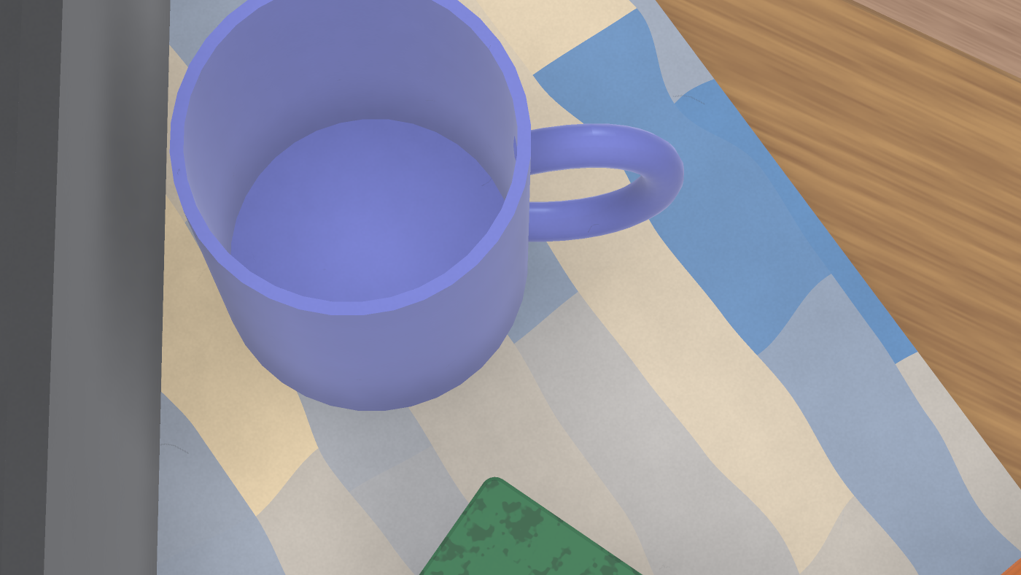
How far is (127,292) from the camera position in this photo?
648 millimetres

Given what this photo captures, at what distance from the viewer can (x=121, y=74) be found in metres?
0.639

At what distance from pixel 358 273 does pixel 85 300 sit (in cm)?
13.9

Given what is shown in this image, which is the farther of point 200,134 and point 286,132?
point 286,132

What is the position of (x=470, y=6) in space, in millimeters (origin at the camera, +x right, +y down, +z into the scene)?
(-11, -74, 733)

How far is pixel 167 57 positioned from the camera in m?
0.726

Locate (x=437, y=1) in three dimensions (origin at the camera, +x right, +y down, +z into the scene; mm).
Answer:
(-16, -63, 617)

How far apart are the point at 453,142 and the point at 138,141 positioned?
0.091 meters

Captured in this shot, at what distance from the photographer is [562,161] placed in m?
0.626

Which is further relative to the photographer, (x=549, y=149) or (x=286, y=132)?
(x=286, y=132)

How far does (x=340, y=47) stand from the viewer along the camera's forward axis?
66.3cm

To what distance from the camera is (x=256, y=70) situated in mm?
651

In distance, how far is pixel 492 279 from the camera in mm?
633

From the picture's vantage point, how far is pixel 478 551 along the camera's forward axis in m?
0.665

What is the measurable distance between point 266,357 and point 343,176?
57 millimetres

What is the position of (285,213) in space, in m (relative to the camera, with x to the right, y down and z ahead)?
(-0.058, -0.019, 0.716)

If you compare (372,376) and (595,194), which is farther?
(595,194)

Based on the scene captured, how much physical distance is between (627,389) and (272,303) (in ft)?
0.438

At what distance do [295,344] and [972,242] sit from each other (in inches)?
7.38

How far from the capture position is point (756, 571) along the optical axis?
699 millimetres

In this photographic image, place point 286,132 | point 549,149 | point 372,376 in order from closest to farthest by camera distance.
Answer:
point 549,149, point 372,376, point 286,132

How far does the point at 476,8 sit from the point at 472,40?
11.2 centimetres

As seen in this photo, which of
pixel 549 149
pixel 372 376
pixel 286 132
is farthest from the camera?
pixel 286 132
